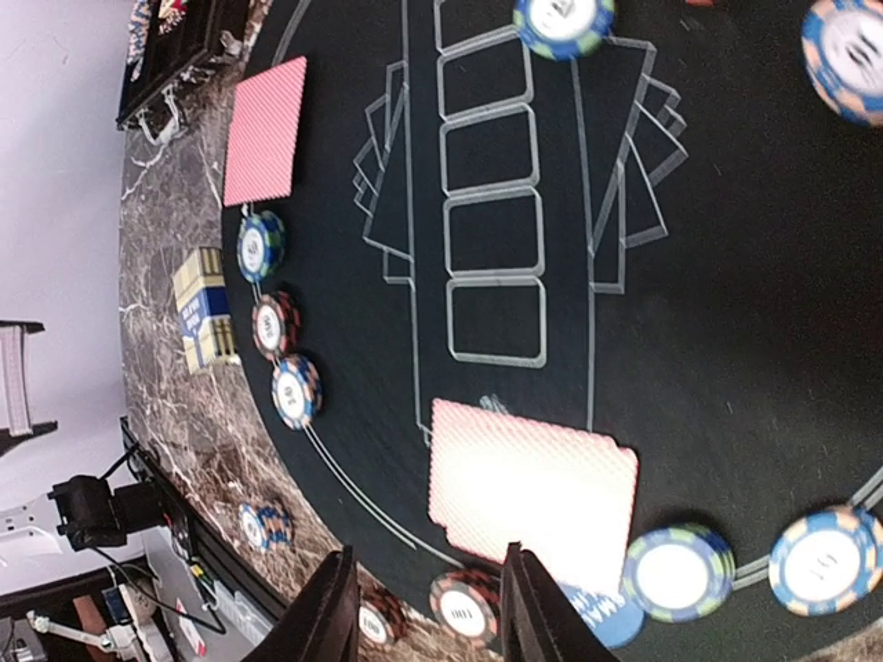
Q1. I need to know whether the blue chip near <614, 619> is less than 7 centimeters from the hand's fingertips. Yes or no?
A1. No.

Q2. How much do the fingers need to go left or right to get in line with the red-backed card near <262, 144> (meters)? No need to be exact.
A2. Left by 0.11 meters.

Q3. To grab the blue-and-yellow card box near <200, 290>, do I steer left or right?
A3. Left.

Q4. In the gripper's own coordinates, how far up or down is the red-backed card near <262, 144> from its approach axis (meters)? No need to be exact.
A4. Up by 0.08 meters.

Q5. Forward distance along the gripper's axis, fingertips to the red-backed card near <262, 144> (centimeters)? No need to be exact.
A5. 24 centimeters.

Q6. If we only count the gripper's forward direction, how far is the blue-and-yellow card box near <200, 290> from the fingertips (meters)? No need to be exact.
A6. 0.26 meters.

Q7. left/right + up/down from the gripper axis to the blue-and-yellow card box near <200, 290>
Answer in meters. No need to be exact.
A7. Left by 0.18 meters and down by 0.03 meters.

